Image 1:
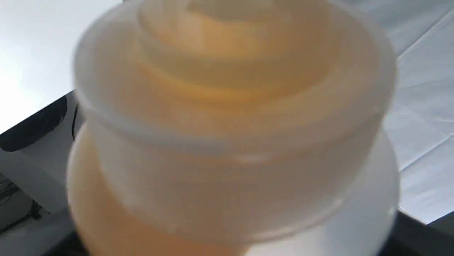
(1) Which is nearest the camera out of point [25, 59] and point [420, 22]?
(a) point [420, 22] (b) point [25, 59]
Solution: b
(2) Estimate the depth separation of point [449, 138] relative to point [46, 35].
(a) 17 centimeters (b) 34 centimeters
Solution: b
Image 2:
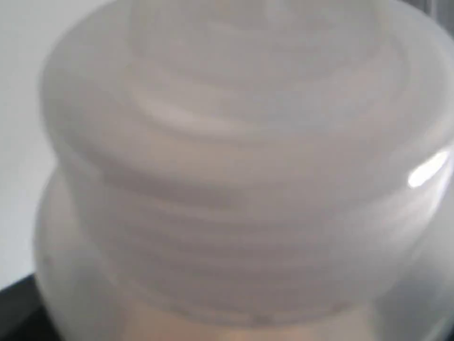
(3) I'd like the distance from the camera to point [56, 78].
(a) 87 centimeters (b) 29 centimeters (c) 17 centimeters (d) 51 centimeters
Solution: b
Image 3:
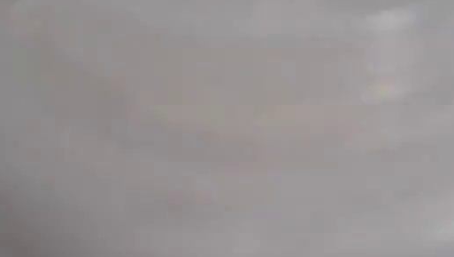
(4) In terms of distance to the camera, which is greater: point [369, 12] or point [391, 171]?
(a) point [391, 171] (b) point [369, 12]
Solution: b
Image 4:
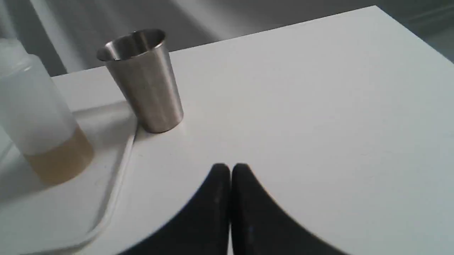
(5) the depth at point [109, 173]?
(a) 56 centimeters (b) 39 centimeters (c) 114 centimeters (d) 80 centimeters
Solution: b
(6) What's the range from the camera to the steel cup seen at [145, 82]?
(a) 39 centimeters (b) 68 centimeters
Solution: a
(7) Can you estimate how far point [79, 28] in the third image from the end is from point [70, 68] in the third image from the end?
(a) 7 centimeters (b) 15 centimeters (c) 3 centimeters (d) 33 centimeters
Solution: c
